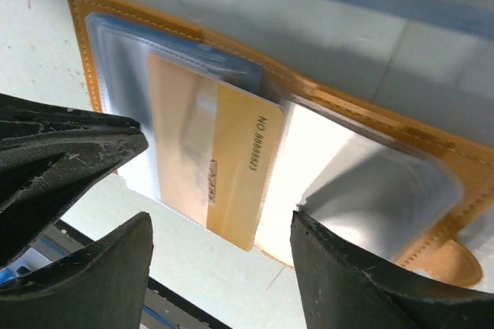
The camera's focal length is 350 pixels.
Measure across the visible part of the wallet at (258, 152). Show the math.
Real size: about 16.3 cm
Edges: (86, 80), (456, 235)
Size in pixels = sqrt((456 - 86)^2 + (235 - 80)^2) = 401 px
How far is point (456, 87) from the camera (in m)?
0.089
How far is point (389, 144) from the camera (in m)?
0.108
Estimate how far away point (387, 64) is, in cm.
9.4
